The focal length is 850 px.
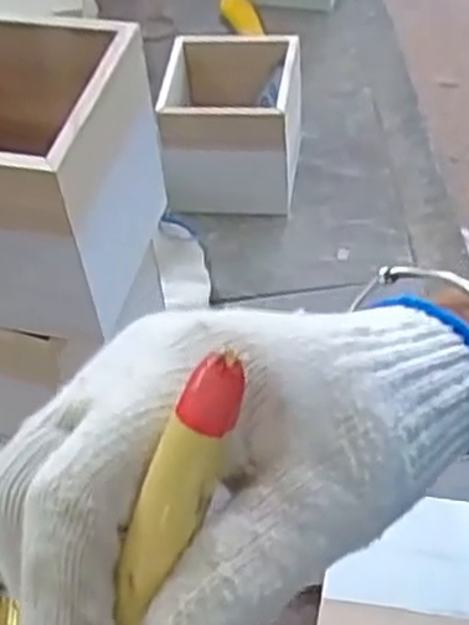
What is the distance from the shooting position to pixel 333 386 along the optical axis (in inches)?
7.98

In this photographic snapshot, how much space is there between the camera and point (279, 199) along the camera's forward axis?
0.869 meters

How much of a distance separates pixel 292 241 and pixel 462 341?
618 millimetres

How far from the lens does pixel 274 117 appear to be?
807 millimetres

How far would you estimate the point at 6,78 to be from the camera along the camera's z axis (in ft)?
1.688

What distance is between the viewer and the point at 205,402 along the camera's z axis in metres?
0.174

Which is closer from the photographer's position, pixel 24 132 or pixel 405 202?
pixel 24 132

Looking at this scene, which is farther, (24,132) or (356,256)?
(356,256)

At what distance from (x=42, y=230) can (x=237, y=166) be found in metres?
0.445

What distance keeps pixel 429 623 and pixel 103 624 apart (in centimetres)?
34.9

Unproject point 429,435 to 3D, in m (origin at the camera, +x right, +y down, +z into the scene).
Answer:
(0.051, 0.032, 0.219)

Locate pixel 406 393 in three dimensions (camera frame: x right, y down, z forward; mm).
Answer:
(44, 21, 216)

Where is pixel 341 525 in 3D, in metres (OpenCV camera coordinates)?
(0.025, 0.049, 0.193)

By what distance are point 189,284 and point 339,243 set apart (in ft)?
0.496

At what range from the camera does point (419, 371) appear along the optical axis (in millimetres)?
222

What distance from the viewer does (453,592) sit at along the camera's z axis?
0.479 meters

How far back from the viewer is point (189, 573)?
0.580ft

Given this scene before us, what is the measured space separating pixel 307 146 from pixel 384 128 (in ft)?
0.268

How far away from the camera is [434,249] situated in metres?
0.827

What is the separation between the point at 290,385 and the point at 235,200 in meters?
0.692

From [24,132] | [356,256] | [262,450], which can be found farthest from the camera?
[356,256]

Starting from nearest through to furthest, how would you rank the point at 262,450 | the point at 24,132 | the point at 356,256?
the point at 262,450
the point at 24,132
the point at 356,256
